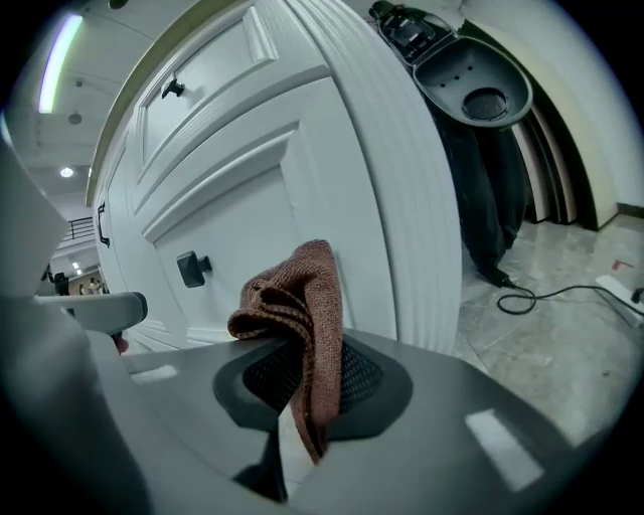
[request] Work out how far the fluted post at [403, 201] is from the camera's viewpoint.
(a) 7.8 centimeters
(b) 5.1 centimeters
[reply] (a) 7.8 centimeters
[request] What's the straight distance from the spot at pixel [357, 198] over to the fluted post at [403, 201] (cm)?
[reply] 2.6 centimeters
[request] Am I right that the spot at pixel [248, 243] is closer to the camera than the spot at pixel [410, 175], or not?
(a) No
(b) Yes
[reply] (a) No
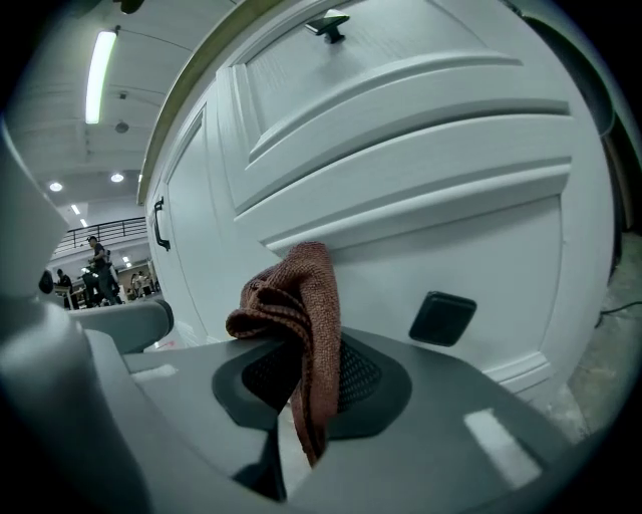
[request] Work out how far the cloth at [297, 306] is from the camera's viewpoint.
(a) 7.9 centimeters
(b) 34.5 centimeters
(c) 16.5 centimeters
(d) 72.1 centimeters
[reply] (a) 7.9 centimeters
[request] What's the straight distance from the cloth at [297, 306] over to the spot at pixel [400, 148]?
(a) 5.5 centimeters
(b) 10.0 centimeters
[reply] (b) 10.0 centimeters
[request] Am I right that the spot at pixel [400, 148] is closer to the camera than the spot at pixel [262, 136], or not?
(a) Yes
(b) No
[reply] (a) Yes
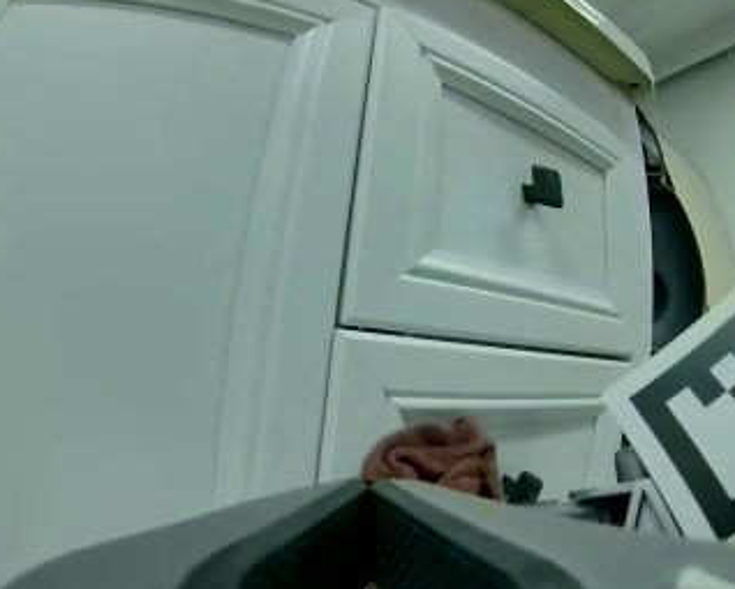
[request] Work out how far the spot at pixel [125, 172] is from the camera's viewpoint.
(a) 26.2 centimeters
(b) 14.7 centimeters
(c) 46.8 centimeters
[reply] (b) 14.7 centimeters
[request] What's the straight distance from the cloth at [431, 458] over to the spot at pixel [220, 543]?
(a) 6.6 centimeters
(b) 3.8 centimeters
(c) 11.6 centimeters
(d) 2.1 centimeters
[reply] (c) 11.6 centimeters
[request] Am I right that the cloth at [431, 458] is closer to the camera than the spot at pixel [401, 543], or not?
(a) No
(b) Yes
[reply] (a) No
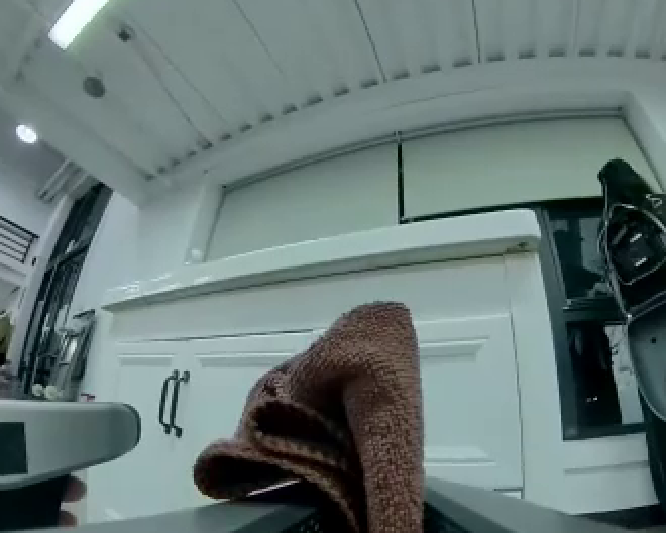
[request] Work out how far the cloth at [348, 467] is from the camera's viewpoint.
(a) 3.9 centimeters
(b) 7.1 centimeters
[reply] (b) 7.1 centimeters
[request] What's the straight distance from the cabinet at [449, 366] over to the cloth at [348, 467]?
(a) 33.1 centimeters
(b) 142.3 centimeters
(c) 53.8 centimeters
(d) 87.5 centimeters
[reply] (a) 33.1 centimeters
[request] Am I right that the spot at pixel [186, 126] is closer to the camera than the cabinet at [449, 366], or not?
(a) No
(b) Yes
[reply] (a) No
